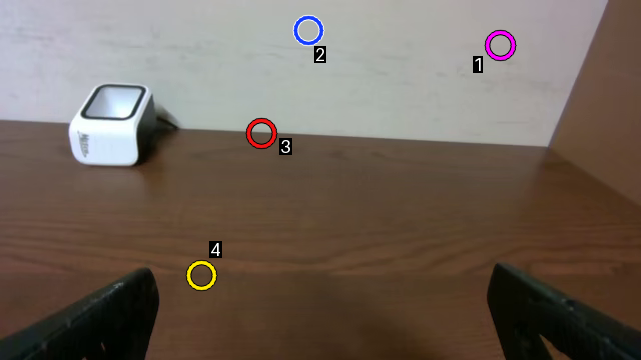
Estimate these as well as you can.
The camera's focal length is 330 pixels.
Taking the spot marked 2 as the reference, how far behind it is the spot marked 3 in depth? 7.8 cm
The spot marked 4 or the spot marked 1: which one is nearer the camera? the spot marked 4
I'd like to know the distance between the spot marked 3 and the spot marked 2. 19.4 cm
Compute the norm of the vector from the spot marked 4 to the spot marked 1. 57.5 cm
